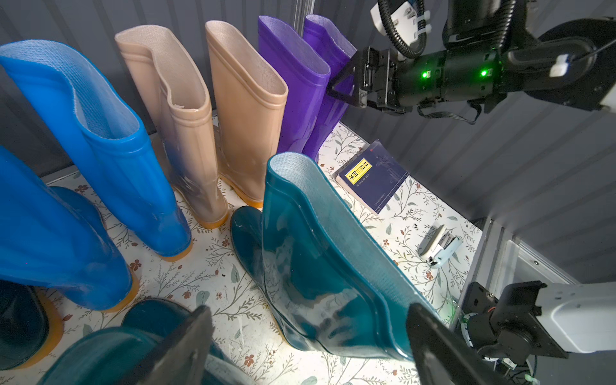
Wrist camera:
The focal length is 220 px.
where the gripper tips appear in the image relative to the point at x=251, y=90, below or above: Below.
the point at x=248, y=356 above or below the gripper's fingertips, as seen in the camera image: Below.
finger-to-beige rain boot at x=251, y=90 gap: 0.237 metres.
